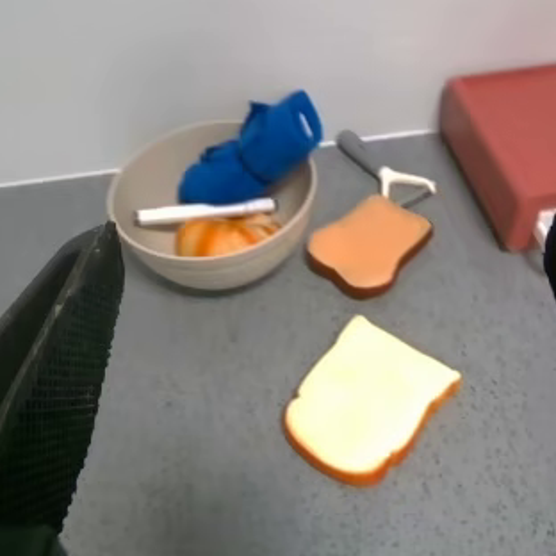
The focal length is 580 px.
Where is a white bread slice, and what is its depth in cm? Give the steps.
Pixel: (376, 385)
Edges: (315, 466), (410, 346)
Size in the image = sqrt((410 - 315)^2 + (466 - 346)^2) = 153 px
Real size ≈ 13.2 cm
Distance = focal length * real size / size in the image = 580 * 13.2 / 153 = 50.0 cm
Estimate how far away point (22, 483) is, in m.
0.076
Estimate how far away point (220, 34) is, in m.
0.615
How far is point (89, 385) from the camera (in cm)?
10.1
